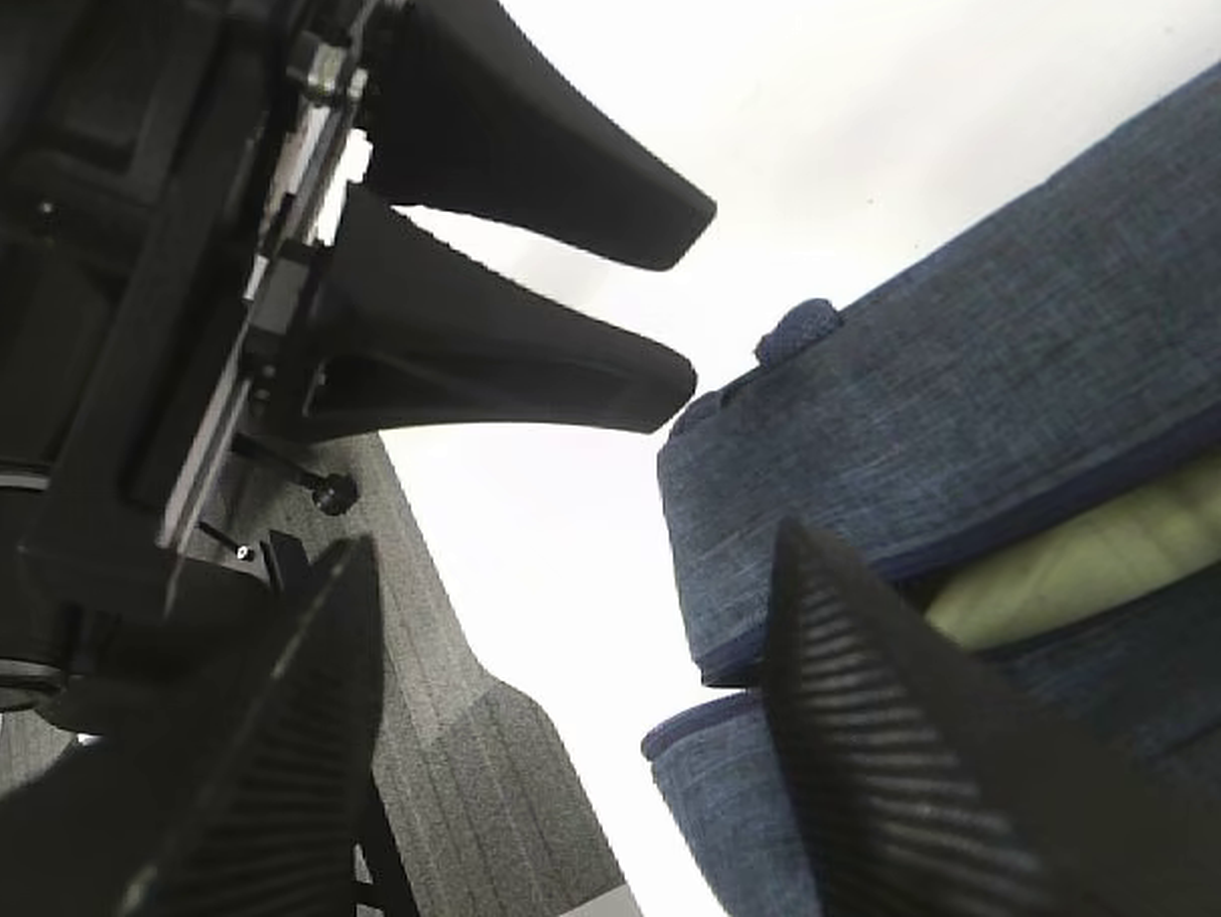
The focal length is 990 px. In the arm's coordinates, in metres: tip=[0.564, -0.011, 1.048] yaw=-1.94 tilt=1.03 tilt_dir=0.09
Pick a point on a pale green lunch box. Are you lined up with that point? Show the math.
Pale green lunch box: pixel (1080, 567)
Where the gripper would land if lowered straight down: (1049, 766)
Error right in the image ≈ 0.044 m
Error up in the image ≈ 0.019 m
Image right, in the arm's axes = (cos(yaw), sin(yaw)) = (cos(-1.94), sin(-1.94)) = (-0.361, -0.933)
Image up, in the arm's axes = (-sin(yaw), cos(yaw)) = (0.933, -0.361)
Move = error right * image right + error up * image up = 0.044 * (-0.361, -0.933) + 0.019 * (0.933, -0.361) = (0.002, -0.048) m
Goal = tip + move = (0.564, -0.011) + (0.002, -0.048) = (0.566, -0.059) m
Distance to move = sqrt(0.002^2 + (-0.048)^2) = 0.048 m
Lined up (within 0.02 m)? 0.048 >= 0.02, so no
